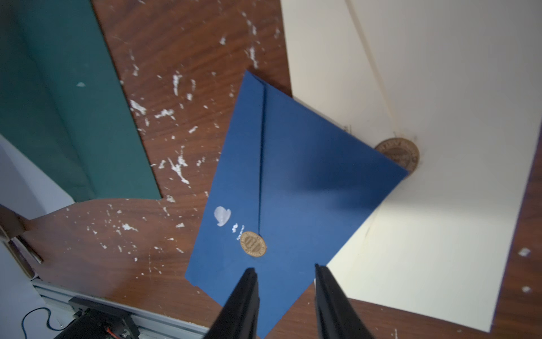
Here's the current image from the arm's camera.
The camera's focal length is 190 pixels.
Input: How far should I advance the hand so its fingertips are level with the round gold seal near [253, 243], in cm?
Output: 5.8
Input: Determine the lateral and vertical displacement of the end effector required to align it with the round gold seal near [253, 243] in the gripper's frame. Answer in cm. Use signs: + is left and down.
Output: (+2.1, +4.0)
